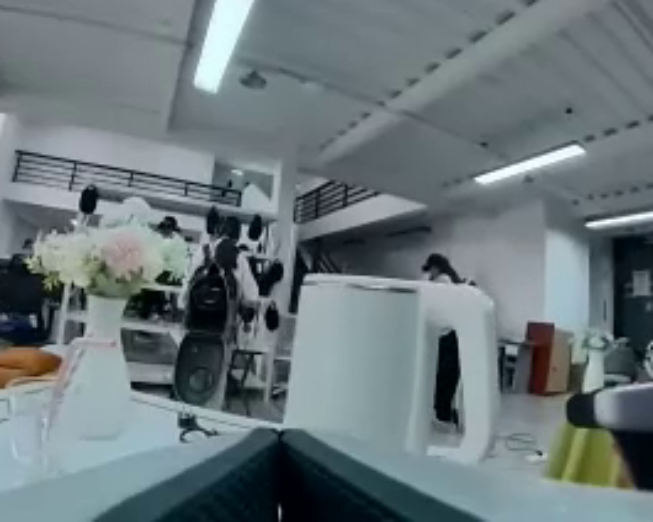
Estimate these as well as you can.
Is the kettle near (365, 358) in excess of 0.21 m from the lens? Write 1 for yes and 0 for no.

1

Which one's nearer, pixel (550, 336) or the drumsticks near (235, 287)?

I can't spot any drumsticks.

Quick one: depth of pixel (580, 227), in m? No need to be exact.

5.7 m

